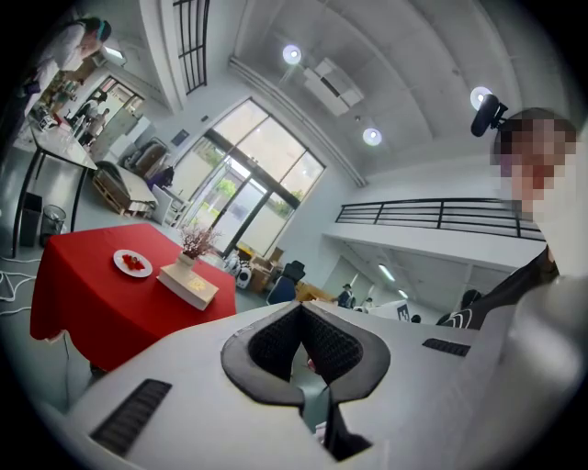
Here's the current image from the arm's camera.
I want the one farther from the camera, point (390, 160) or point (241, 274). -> Point (390, 160), by depth.
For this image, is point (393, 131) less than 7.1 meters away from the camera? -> yes
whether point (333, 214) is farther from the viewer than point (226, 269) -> yes
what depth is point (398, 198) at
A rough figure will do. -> Its depth is about 3.1 meters.
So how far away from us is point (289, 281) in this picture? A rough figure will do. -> That's 2.0 meters.
